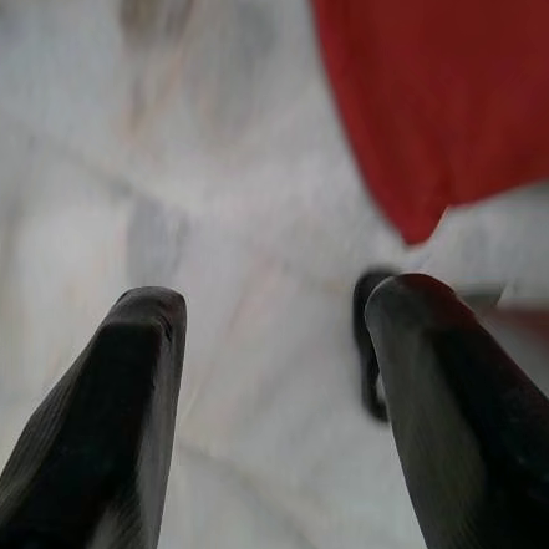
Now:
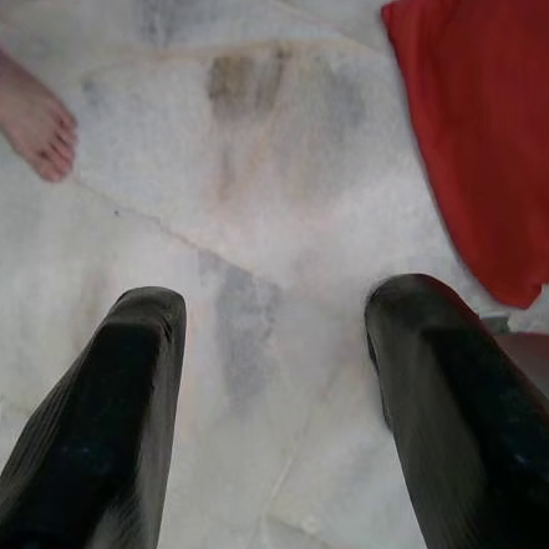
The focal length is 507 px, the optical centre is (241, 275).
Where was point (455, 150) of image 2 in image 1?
[355, 76]
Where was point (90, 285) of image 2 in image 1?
[5, 214]
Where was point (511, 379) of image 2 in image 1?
on the gripper
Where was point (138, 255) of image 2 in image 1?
[52, 184]
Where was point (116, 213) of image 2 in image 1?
[30, 142]
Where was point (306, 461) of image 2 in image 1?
[214, 387]
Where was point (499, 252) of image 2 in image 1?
[394, 178]
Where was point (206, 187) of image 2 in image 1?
[118, 116]
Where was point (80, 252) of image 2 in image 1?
out of view
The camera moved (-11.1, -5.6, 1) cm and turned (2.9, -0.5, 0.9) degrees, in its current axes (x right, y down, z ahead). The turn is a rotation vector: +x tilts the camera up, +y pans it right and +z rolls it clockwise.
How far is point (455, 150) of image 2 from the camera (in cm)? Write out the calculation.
In image 1: (355, 76)
Lens distortion: small
Without the rotation = (355, 76) rotated by (-2.9, 0.5, -0.9) degrees = (355, 103)
Parallax in x = 355 - 455 = -100 px
Pixels from centre = 355 - 241 = 114 px
Depth = (focal length * move right - pixels from centre * move ahead) / parallax = (507 * (-11.1) - 114 * 1) / (-100) = (-5627.7 - 114) / (-100) = -5741.7 / (-100) = 57.4 cm
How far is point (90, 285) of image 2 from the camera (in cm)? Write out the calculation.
In image 1: (5, 214)
Lens distortion: small
Without the rotation = (5, 214) rotated by (-2.9, 0.5, -0.9) degrees = (11, 244)
Parallax in x = 11 - 90 = -79 px
Pixels from centre = 11 - 241 = -230 px
Depth = (focal length * move right - pixels from centre * move ahead) / parallax = (507 * (-11.1) - (-230) * 1) / (-79) = (-5627.7 - (-230)) / (-79) = -5397.7 / (-79) = 68.3 cm
